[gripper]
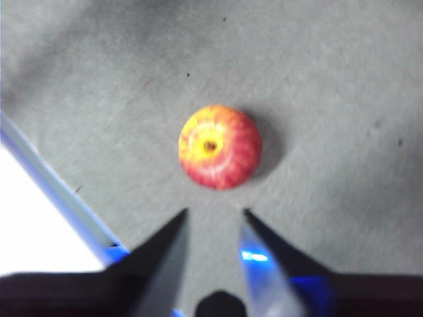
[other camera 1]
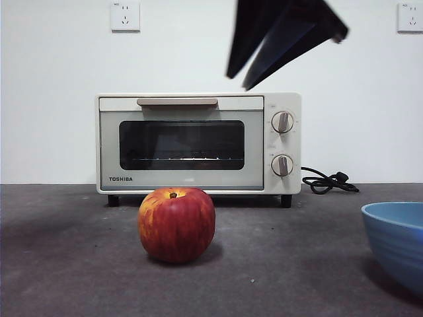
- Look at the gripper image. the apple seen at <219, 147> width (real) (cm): 7.3
